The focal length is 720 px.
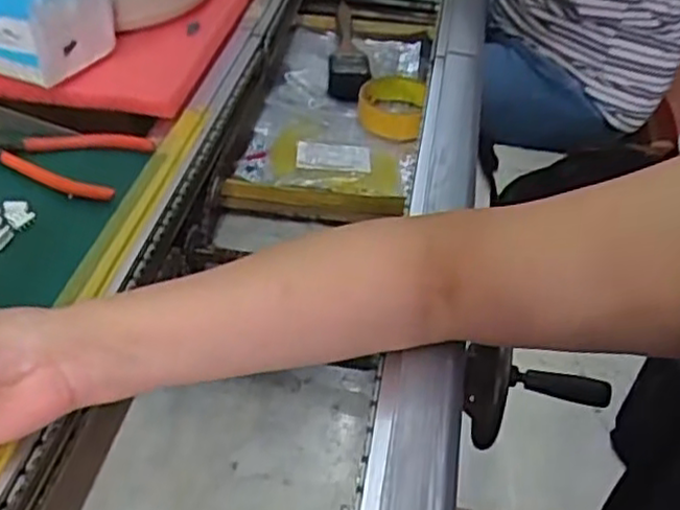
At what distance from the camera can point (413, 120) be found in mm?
765

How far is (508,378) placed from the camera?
484 millimetres

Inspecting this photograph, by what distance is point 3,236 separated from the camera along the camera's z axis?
0.486m

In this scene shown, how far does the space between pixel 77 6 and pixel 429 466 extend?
0.445 m

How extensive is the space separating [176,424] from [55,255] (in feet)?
0.484

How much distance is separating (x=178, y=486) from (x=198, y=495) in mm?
17

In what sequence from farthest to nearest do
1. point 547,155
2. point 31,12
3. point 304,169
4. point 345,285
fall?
point 547,155 → point 304,169 → point 31,12 → point 345,285

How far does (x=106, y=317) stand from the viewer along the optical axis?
36.9 cm

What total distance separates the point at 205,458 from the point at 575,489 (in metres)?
0.332

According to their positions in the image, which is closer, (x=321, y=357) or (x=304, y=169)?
(x=321, y=357)

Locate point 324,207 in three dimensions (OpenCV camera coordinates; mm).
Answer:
(-15, -45, 680)

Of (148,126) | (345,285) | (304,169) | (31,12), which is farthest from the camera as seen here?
(304,169)

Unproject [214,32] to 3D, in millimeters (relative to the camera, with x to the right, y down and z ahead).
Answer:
(-118, -209, 677)

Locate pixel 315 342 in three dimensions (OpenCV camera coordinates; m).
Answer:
(-0.014, 0.050, 0.408)

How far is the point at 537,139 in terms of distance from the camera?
967mm

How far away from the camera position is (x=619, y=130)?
3.301 ft

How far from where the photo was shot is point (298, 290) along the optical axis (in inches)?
15.72

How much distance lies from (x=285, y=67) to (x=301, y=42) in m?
0.060

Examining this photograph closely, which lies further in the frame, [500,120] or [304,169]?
[500,120]

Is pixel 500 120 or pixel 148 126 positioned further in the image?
pixel 500 120

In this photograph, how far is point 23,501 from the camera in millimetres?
379

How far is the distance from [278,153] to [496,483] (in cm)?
38.9

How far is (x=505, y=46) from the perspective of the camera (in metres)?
0.984
